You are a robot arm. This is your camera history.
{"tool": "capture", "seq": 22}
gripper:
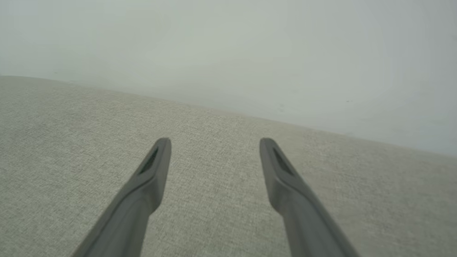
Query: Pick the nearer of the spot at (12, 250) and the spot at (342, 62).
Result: Looks like the spot at (12, 250).
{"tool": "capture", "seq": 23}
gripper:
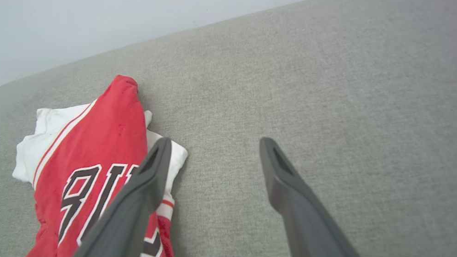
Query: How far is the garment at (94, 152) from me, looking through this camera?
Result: I'd estimate 7.2 inches.
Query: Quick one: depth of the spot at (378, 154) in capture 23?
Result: Around 7.0 inches.
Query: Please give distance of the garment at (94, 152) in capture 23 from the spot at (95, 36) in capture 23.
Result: 21.3 inches
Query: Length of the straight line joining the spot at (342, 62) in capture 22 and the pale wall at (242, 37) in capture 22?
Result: 6.7 inches or so.
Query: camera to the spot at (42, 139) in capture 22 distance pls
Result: I'd say 8.9 inches.
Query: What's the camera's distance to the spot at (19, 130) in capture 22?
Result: Its depth is about 9.4 inches.
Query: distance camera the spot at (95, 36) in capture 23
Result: That's 22.9 inches.
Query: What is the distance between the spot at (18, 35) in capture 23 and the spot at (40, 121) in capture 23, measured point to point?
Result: It's about 20.5 inches.
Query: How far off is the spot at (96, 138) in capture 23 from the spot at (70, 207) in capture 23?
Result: It comes to 2.6 inches.
